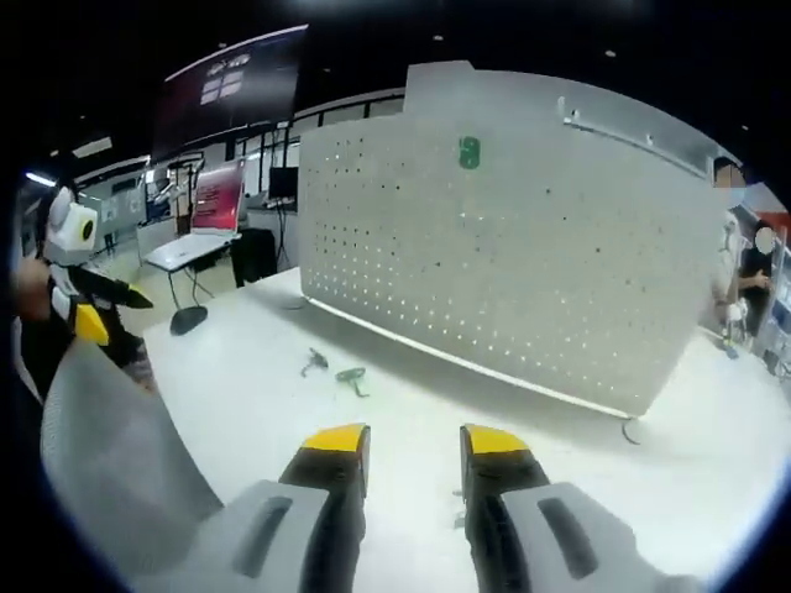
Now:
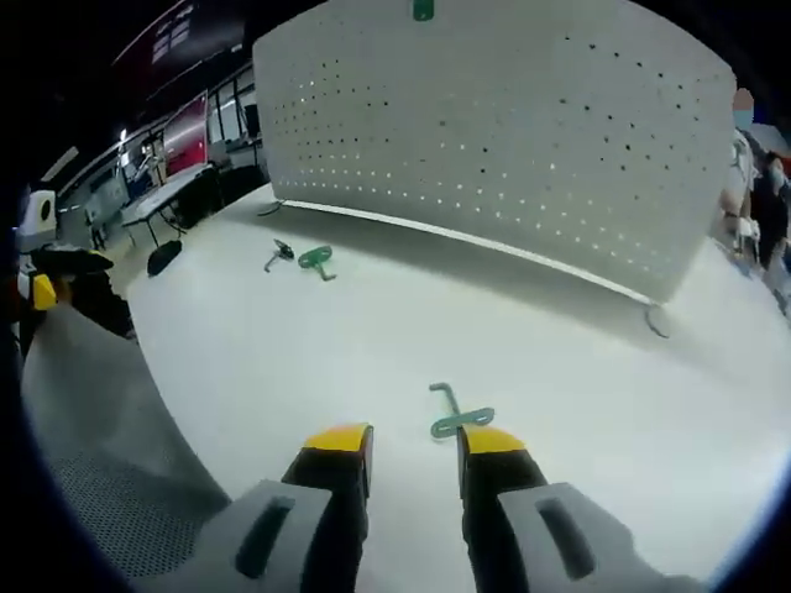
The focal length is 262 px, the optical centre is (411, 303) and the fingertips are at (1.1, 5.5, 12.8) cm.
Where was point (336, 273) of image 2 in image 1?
[365, 391]
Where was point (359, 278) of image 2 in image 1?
[379, 394]
